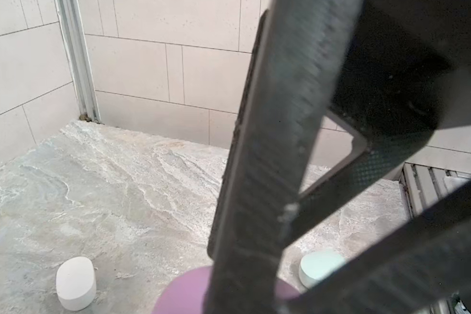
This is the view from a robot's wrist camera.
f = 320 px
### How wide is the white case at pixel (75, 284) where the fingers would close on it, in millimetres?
About 46 mm, judging by the image.

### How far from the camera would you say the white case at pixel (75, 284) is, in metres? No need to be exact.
0.37 m from the camera.

